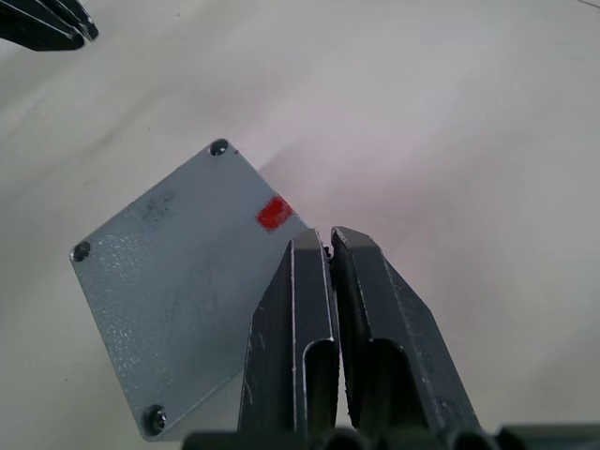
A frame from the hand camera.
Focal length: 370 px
Find which of the spot at [243, 246] and the spot at [299, 277] lies farther from the camera.
Answer:
The spot at [243, 246], it's more distant.
Find which of the spot at [166, 93] and the spot at [118, 375] lies farther from the camera.
Answer:
The spot at [166, 93], it's more distant.
Find which of the spot at [178, 433] and the spot at [214, 207] lies farther from the camera.
Answer:
The spot at [214, 207], it's more distant.
